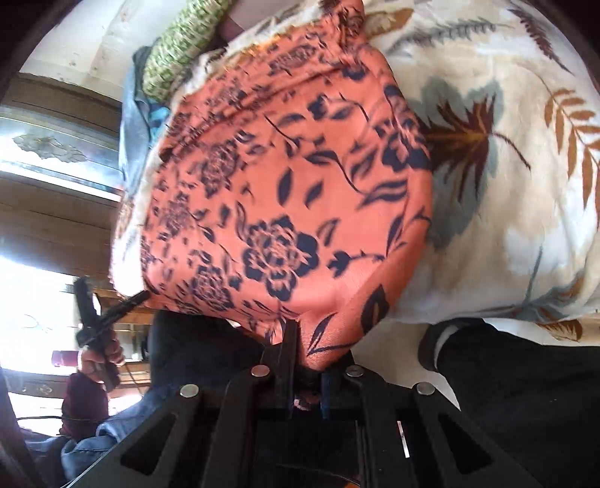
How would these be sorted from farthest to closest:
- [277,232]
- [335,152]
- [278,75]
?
[278,75], [277,232], [335,152]

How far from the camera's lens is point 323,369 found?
0.08 m

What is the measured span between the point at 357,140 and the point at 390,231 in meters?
0.07

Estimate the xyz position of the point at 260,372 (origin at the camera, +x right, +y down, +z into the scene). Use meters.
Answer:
(-0.015, 0.037, 0.072)

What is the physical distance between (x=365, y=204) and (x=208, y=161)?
231mm

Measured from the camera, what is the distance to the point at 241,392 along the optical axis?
61 mm

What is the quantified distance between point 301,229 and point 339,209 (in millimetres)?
33

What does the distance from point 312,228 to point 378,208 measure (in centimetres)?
5.0

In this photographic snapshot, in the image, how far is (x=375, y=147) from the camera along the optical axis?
0.432ft

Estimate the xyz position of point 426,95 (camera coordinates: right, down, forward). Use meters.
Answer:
(0.097, -0.135, 0.127)

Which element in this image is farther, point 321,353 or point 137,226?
point 137,226

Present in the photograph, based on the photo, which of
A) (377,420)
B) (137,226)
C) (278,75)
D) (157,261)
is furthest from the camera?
(137,226)

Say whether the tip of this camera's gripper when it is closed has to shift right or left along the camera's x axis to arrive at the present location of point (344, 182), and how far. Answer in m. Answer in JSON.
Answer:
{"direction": "right", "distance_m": 0.027}

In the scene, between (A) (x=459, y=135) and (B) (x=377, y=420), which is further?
(A) (x=459, y=135)

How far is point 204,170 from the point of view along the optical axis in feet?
0.88

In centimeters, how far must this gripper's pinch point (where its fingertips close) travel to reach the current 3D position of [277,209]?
10.0

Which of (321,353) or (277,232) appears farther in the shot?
(277,232)

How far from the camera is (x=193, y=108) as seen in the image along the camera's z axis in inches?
13.42

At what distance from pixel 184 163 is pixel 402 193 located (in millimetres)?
332

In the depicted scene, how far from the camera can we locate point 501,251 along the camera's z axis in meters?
0.10

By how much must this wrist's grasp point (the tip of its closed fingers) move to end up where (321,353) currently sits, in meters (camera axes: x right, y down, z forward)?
(0.006, -0.003, -0.047)

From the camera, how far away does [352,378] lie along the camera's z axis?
0.07 metres

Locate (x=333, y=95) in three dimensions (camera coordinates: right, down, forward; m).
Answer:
(0.026, -0.150, 0.163)

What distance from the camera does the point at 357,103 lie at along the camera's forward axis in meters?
0.15

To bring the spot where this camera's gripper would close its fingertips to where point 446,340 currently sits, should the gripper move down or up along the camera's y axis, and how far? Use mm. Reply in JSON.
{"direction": "down", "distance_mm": 92}

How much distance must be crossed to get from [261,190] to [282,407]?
0.18 meters

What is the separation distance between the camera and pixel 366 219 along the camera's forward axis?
137mm
